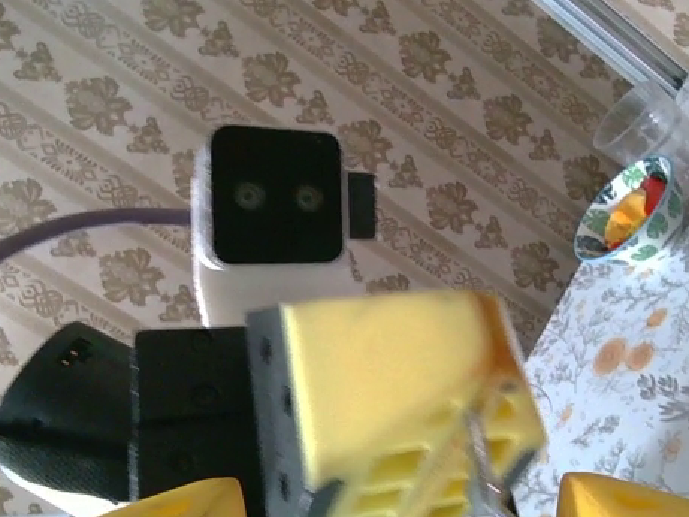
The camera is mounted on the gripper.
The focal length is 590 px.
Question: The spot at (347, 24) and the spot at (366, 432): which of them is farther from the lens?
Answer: Of the two, the spot at (347, 24) and the spot at (366, 432), the farther is the spot at (347, 24).

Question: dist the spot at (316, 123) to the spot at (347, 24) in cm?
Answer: The distance separating the spot at (316, 123) and the spot at (347, 24) is roughly 13.3 cm.

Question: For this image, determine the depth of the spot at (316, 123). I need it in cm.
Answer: The spot at (316, 123) has a depth from the camera of 73.0 cm.

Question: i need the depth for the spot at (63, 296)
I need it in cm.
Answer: The spot at (63, 296) appears at a camera distance of 67.5 cm.

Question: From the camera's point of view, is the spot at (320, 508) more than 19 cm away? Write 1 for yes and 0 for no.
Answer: 0

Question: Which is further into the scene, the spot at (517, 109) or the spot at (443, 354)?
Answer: Of the spot at (517, 109) and the spot at (443, 354), the more remote from the camera is the spot at (517, 109).

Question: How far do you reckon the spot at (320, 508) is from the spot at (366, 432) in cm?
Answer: The spot at (320, 508) and the spot at (366, 432) are 1.9 cm apart.

